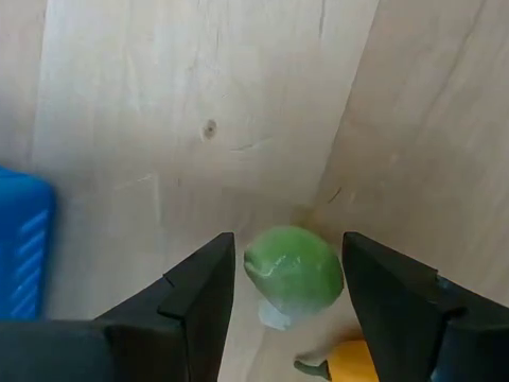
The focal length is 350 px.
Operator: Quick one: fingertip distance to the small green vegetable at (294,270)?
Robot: It measures 1.8 centimeters.
